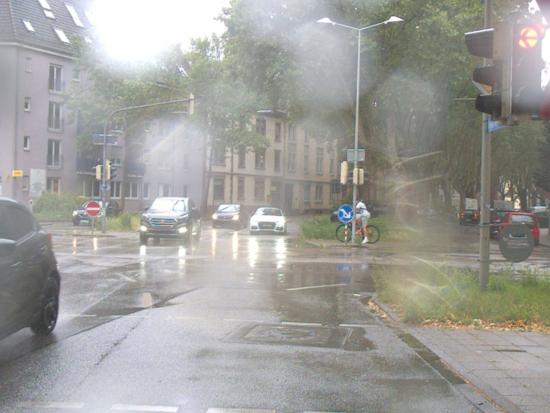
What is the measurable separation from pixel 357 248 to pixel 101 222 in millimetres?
10397

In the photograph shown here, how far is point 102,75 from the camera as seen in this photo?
5176 centimetres

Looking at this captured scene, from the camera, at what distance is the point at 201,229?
29.8 meters

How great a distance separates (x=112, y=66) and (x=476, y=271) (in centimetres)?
4347

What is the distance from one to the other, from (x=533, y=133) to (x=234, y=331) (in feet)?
12.5

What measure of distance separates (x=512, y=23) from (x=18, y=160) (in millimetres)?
50207

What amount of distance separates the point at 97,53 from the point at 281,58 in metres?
23.5

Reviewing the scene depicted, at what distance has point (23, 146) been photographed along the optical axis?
53029 mm

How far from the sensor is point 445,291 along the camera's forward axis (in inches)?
404

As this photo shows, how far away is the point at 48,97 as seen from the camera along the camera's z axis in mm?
54993

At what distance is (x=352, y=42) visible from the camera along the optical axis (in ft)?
122

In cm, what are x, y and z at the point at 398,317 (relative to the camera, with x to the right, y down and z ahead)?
(163, 139, 966)

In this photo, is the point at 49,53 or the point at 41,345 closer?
the point at 41,345

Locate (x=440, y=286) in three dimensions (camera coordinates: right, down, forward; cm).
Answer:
(232, 107, 1029)

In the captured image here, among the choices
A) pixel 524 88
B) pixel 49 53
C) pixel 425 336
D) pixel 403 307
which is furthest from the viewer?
pixel 49 53

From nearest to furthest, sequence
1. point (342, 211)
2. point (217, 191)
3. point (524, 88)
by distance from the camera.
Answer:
point (524, 88)
point (342, 211)
point (217, 191)

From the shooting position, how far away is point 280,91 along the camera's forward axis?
42.2 metres

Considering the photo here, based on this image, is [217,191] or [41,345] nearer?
[41,345]

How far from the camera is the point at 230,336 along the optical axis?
26.5 feet

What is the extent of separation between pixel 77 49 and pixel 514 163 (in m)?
52.2

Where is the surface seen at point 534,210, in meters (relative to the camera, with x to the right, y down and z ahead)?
(2.53, 0.03, 7.15)

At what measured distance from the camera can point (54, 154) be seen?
55803 mm

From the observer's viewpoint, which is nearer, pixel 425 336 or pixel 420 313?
pixel 425 336
